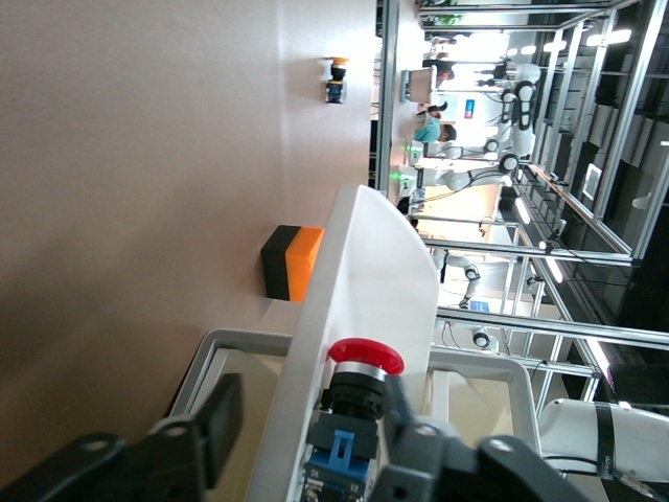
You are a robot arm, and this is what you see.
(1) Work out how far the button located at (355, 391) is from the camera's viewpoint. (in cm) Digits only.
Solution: 17.2
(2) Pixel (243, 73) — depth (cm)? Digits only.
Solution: 40.8
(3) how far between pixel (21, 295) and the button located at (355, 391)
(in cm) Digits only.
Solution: 17.3
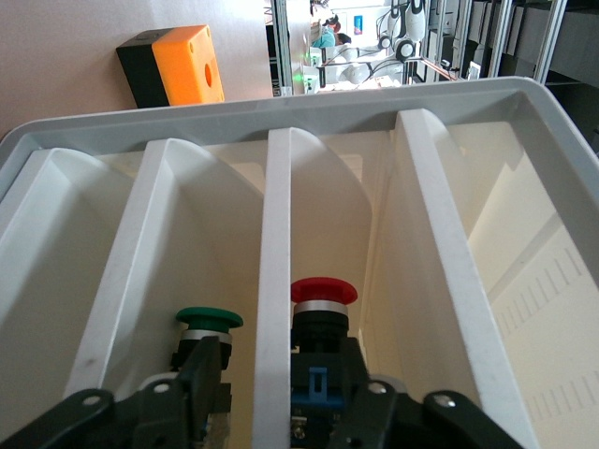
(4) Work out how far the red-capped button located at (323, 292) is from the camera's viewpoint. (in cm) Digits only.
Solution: 19.0
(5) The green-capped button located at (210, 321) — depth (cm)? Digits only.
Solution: 20.9
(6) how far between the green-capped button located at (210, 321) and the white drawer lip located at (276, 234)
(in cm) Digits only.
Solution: 8.4
